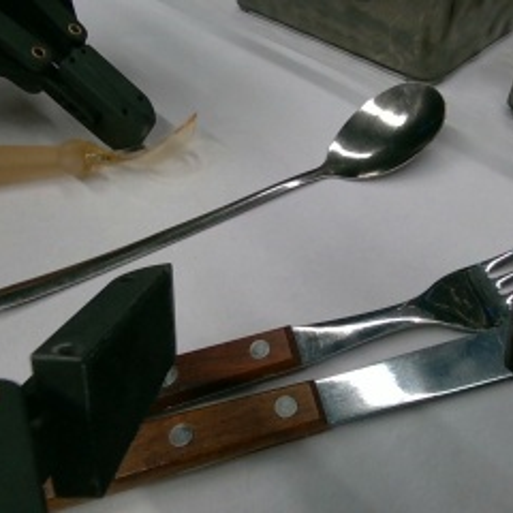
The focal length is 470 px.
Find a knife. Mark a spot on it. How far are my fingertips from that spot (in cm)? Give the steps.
Where the fingertips would meet: at (331, 283), depth: about 11.2 cm
Knife: at (199, 437), depth: about 11.7 cm
Forward = object depth - fingertip depth = 11.7 - 11.2 = 0.5 cm
Right of the fingertips: about -3.3 cm
Down from the fingertips: about 3.9 cm
Distance = sqrt(forward^2 + right^2 + down^2) = sqrt(0.5^2 + (-3.3)^2 + 3.9^2) = 5.1 cm
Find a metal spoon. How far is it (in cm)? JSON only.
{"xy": [394, 125], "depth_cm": 17.5}
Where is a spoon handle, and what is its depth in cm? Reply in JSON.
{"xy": [26, 291], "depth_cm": 16.0}
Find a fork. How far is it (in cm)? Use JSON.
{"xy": [467, 302], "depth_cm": 14.0}
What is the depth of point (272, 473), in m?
0.118
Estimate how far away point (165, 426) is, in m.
0.118
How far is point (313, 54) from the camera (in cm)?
24.2
